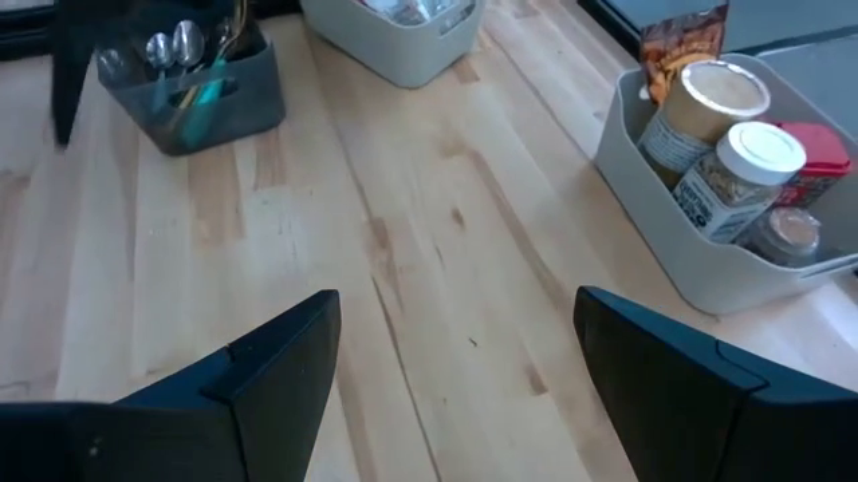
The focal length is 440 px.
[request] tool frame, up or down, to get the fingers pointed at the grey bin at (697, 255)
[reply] down
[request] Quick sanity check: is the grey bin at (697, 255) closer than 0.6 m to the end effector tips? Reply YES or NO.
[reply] YES
